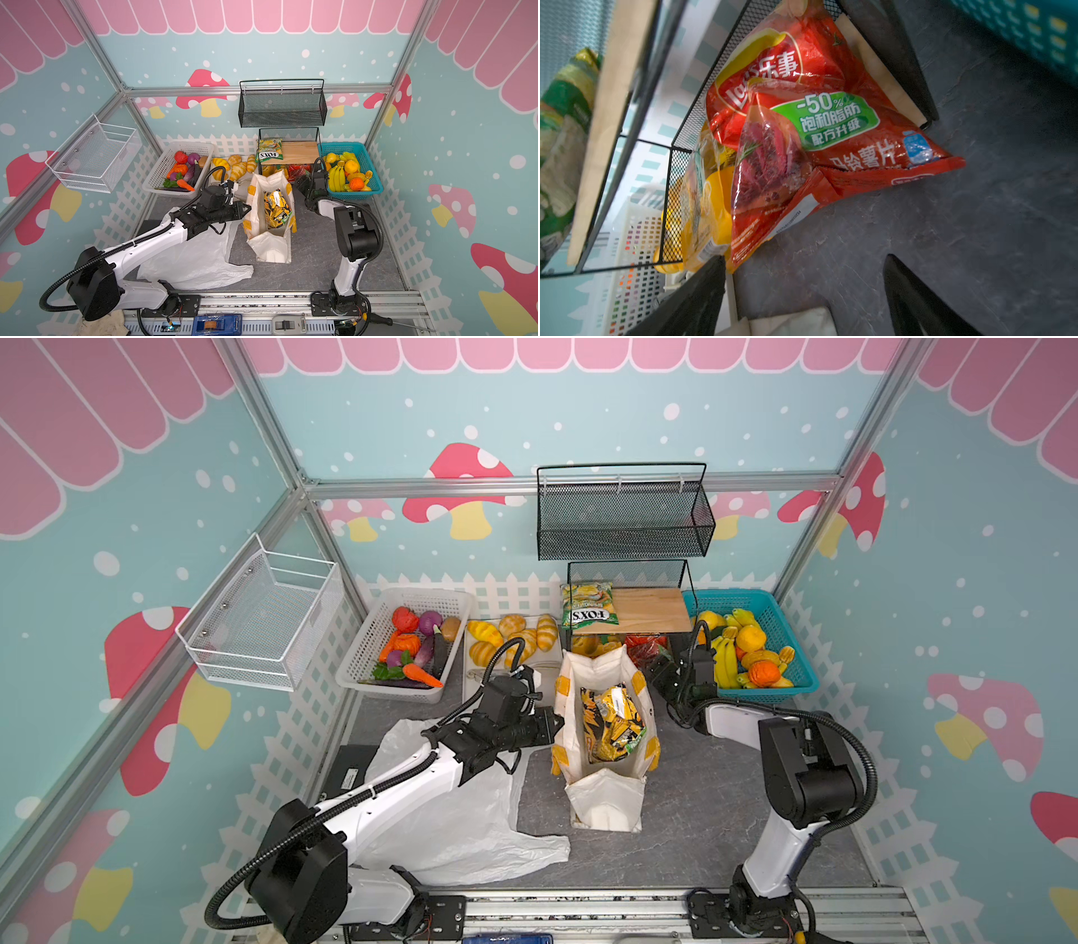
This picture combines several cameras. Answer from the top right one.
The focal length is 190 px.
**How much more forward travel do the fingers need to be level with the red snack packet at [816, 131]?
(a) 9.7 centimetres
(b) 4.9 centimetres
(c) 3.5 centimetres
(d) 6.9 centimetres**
(b)

